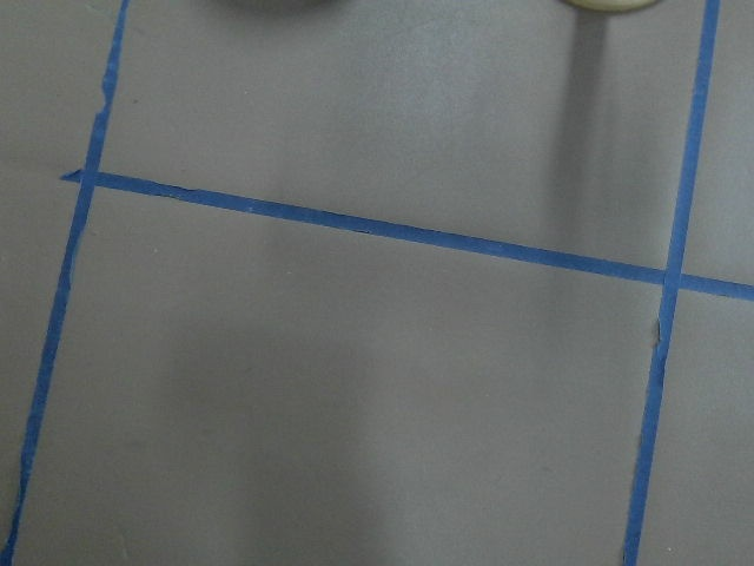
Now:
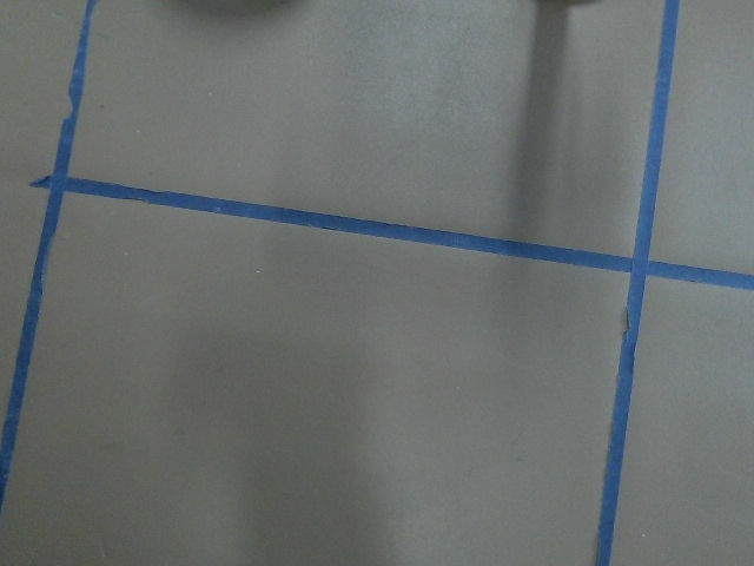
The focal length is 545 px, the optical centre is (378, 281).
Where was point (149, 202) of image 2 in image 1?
[180, 199]
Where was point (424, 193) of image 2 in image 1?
[458, 199]
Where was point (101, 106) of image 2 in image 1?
[135, 101]
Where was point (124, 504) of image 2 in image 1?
[146, 503]
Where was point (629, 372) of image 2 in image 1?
[659, 384]
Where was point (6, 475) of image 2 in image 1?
[27, 471]
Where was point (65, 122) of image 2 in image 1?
[98, 116]
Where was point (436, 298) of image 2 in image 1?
[467, 305]
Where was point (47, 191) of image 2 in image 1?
[78, 185]
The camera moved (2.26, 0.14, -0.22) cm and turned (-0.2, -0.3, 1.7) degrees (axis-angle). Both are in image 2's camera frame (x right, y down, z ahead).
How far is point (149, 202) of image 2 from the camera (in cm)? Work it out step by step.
Match in image 1: (180, 199)
Lens distortion: small
With the camera's turn undone = (180, 199) rotated by (0.2, 0.3, -1.7) degrees = (181, 203)
Shift in x = 181 - 149 = 32 px
Pixels from centre = 181 - 378 = -197 px
Depth = (focal length * move right - pixels from centre * move ahead) / shift = (545 * 2.26 - (-197) * (-0.22)) / 32 = (1231.7 - 43.34) / 32 = 1188.36 / 32 = 37.1 cm
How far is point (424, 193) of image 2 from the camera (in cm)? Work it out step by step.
Match in image 1: (458, 199)
Lens distortion: small
With the camera's turn undone = (458, 199) rotated by (0.2, 0.3, -1.7) degrees = (458, 195)
Shift in x = 458 - 424 = 34 px
Pixels from centre = 458 - 378 = 80 px
Depth = (focal length * move right - pixels from centre * move ahead) / shift = (545 * 2.26 - 80 * (-0.22)) / 34 = (1231.7 - (-17.6)) / 34 = 1249.3 / 34 = 36.7 cm
